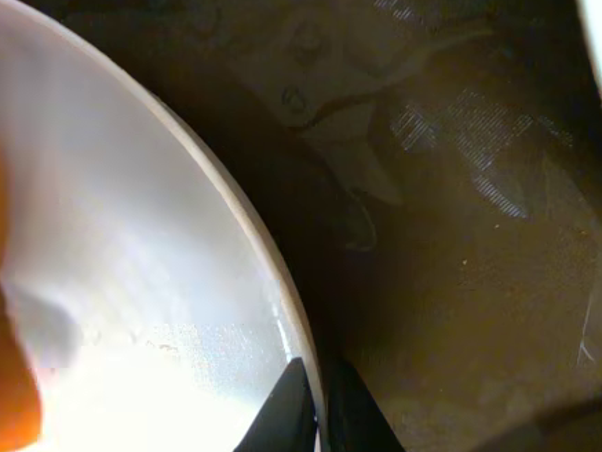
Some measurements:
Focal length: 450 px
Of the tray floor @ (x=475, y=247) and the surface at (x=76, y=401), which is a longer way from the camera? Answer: surface at (x=76, y=401)
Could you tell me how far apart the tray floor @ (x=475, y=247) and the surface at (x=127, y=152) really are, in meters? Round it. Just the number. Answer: 0.08
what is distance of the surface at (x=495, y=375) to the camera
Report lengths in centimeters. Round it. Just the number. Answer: 9
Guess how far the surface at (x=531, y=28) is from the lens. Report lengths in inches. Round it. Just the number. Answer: 3
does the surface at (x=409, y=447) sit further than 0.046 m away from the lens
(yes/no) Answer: Yes.
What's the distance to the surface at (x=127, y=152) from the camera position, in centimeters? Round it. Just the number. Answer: 10
